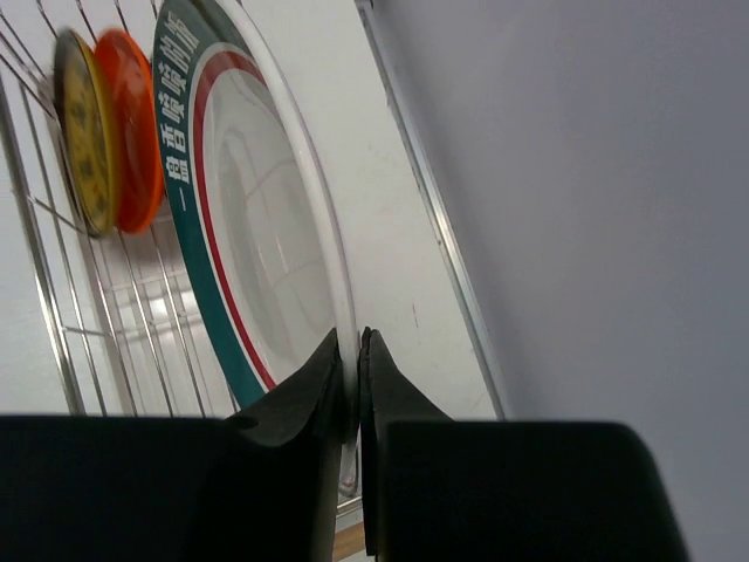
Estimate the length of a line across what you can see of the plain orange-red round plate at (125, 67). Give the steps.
Real size ~ 13.8 cm
Edge pixels: (118, 29), (144, 228)
Apparent size = sqrt((144 - 118)**2 + (228 - 29)**2) = 201 px
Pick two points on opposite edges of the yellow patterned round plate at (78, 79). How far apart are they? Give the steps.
Real size ~ 13.8 cm
Edge pixels: (69, 29), (110, 230)
Apparent size = sqrt((110 - 69)**2 + (230 - 29)**2) = 205 px
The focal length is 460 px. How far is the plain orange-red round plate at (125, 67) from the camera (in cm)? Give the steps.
Distance = focal length * real size / apparent size = 460 * 13.8 / 201 = 31.6 cm
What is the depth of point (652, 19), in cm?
29.1
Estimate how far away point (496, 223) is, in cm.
48.6
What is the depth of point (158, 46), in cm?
19.4
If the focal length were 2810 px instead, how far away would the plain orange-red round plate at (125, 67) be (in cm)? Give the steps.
Distance = focal length * real size / apparent size = 2810 * 13.8 / 201 = 192.9 cm
